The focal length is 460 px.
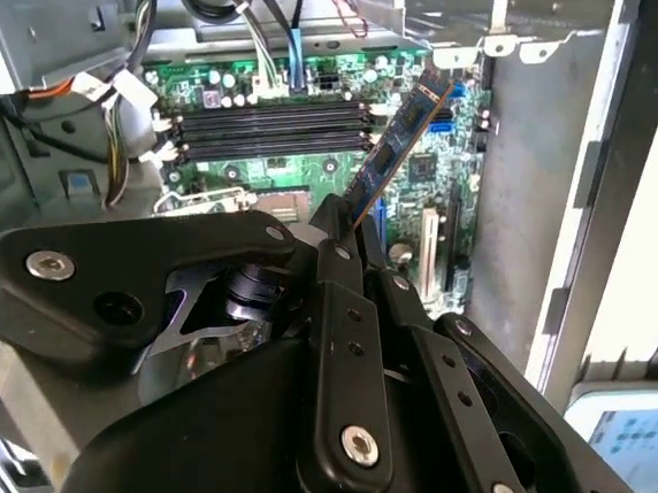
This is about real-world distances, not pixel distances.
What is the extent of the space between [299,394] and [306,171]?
11.30 inches

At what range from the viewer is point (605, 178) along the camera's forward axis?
0.653 ft

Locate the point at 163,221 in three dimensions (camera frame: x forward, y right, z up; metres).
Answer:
(0.093, -0.034, 0.005)

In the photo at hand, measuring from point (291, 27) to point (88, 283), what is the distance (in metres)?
0.266

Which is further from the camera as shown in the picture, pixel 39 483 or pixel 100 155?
pixel 100 155

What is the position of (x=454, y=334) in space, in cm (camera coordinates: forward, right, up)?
(11.2, 3.1, -2.2)

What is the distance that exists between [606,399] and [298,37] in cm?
48.2

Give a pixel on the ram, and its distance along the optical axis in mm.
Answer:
(403, 138), 144 mm

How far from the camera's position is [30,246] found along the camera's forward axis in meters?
0.070

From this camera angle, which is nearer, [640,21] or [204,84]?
[640,21]

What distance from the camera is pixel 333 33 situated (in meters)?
0.311

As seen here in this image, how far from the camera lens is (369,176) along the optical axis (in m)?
0.152

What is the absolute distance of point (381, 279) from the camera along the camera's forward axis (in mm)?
127

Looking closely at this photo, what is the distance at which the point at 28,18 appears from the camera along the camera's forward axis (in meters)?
0.181

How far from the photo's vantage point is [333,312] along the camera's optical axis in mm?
90

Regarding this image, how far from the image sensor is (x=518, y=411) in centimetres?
9.5

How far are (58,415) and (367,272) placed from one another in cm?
8.8

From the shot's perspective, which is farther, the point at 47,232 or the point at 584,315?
the point at 584,315
